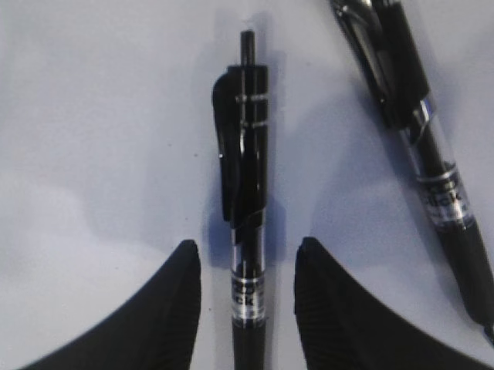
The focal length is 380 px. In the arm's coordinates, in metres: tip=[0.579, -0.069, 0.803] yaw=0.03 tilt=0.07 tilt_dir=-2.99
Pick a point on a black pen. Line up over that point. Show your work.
Black pen: pixel (246, 185)
Going straight down, the gripper lands at: (244, 249)
Error right in the picture ≈ 0.000 m
Error up in the picture ≈ 0.023 m
Picture right, in the arm's axes = (cos(yaw), sin(yaw)) = (cos(0.03), sin(0.03)) = (1.000, 0.030)
Picture up, in the arm's axes = (-sin(yaw), cos(yaw)) = (-0.030, 1.000)
Move = error right · picture right + error up · picture up = 0.000 · (1.000, 0.030) + 0.023 · (-0.030, 1.000) = (-0.001, 0.023) m
Goal = tip + move = (0.579, -0.069) + (-0.001, 0.023) = (0.578, -0.046) m
Distance to move = √((-0.001)² + 0.023²) = 0.023 m
Lined up to begin with (within 0.02 m)? 0.023 ≥ 0.02, so no
